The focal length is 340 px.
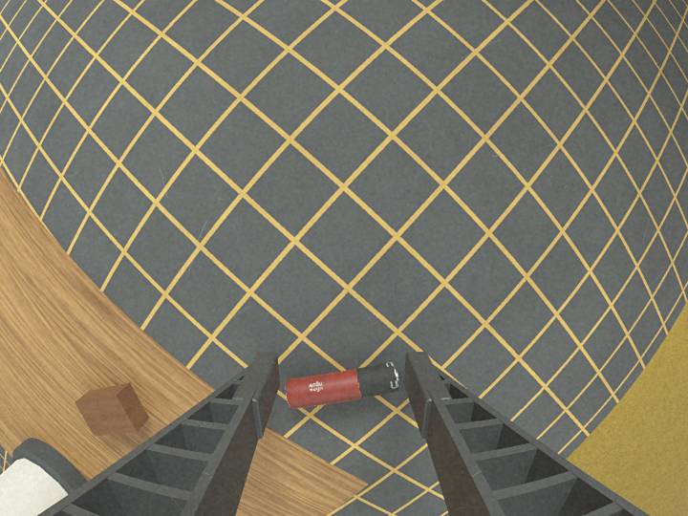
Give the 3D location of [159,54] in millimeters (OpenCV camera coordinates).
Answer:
(-92, -101, 129)

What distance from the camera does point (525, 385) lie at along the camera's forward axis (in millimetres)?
159

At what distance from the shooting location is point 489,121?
13.8 centimetres

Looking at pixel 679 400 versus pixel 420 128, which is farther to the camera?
pixel 679 400

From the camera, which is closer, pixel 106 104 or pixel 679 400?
pixel 106 104

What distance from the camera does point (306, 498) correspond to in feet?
0.54

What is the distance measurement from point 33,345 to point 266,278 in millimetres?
174

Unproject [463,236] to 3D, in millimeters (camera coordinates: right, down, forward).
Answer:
(54, -10, 146)

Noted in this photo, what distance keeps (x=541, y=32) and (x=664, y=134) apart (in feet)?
0.36

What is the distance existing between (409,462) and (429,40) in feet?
0.72

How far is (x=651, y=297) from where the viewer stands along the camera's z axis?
0.505ft

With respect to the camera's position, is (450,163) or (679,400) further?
(679,400)

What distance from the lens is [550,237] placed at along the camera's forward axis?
147 mm

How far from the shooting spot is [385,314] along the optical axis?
5.91 inches

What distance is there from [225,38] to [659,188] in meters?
0.26

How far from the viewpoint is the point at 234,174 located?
0.14 meters

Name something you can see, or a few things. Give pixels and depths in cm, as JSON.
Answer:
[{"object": "battery", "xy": [342, 386], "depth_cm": 14.1}, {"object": "block", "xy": [113, 410], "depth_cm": 13.9}]

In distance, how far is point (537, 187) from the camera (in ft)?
0.47
